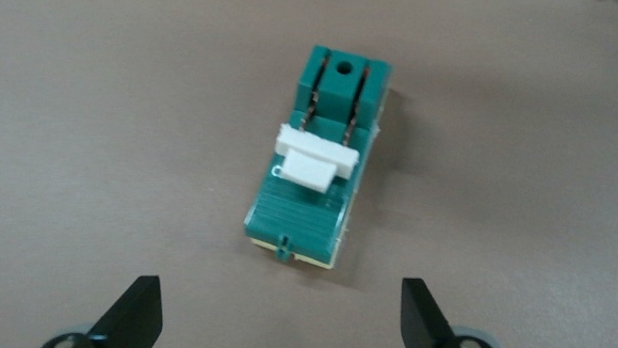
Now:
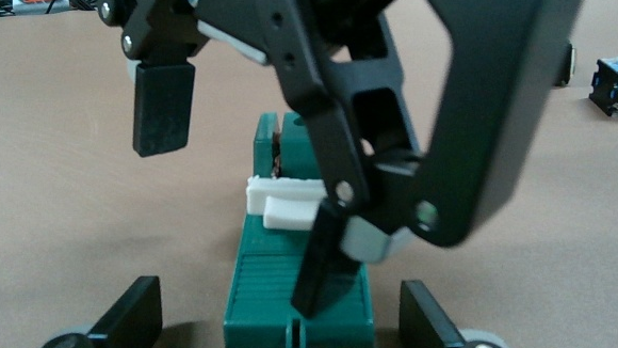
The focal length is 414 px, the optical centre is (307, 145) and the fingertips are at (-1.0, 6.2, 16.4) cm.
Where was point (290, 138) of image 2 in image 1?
[328, 90]
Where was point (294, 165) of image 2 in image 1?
[329, 107]
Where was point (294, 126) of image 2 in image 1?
[336, 74]
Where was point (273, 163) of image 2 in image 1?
[310, 104]
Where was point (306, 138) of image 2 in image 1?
[343, 93]
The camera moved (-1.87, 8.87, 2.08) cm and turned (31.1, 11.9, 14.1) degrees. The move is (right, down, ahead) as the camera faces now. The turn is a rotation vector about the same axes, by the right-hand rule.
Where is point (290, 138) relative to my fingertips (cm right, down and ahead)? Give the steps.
Same point in image 1: (328, 90)
Lens distortion: small
Corrected for the turn = (328, 90) rotated by (-31.1, -11.9, -14.1) degrees = (253, 332)
Shift in y = 332 − 138 = 194 px
Pixels from centre = 332 − 145 = 187 px
Depth = (focal length × move down − pixels from centre × move ahead) ÷ shift = (414 × 8.87 − 187 × 2.08) ÷ 194 = (3672.18 − 388.96) ÷ 194 = 3283.22 ÷ 194 = 16.9 cm
Right of the camera = (x − centre x) × depth ÷ focal length = (290 − 307) × 16.9 ÷ 414 = -0.7 cm
Down from the camera = (y − centre y) × depth ÷ focal length = (138 − 145) × 16.9 ÷ 414 = -0.3 cm
Offset = (right, down, depth) − fingertips = (-0.7, -0.3, 16.9) − (-1.0, 6.2, 16.4) = (0.3, -6.5, 0.5) cm
Between the fingers? no
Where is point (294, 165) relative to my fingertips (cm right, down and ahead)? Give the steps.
Same point in image 1: (329, 107)
Lens distortion: small
Corrected for the turn = (329, 107) rotated by (-31.1, -11.9, -14.1) degrees = (258, 352)
Shift in y = 352 − 165 = 187 px
Pixels from centre = 352 − 145 = 207 px
Depth = (focal length × move down − pixels from centre × move ahead) ÷ shift = (414 × 8.87 − 207 × 2.08) ÷ 187 = (3672.18 − 430.56) ÷ 187 = 3241.62 ÷ 187 = 17.3 cm
Right of the camera = (x − centre x) × depth ÷ focal length = (294 − 307) × 17.3 ÷ 414 = -0.5 cm
Down from the camera = (y − centre y) × depth ÷ focal length = (165 − 145) × 17.3 ÷ 414 = 0.8 cm
Offset = (right, down, depth) − fingertips = (-0.5, 0.8, 17.3) − (-1.0, 6.2, 16.4) = (0.5, -5.4, 0.9) cm
Between the fingers? no
